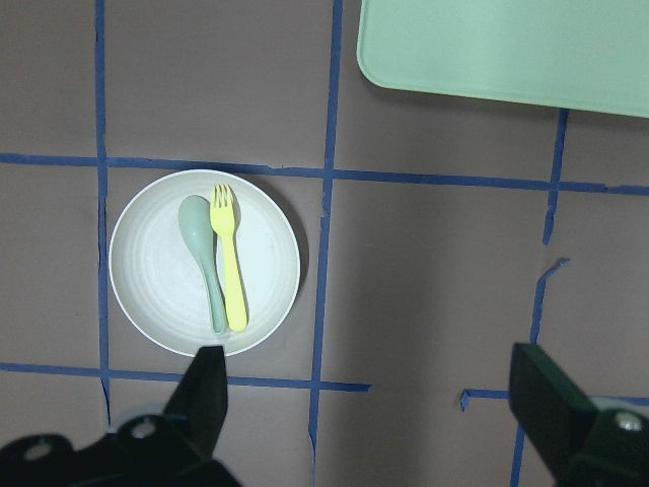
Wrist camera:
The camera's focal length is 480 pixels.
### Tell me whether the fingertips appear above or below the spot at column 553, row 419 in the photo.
Above

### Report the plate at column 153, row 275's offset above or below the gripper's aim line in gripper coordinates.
70 millimetres down

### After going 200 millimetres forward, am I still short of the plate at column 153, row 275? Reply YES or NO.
YES

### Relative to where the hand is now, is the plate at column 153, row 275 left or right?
Left

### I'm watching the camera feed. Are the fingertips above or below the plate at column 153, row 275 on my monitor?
Below

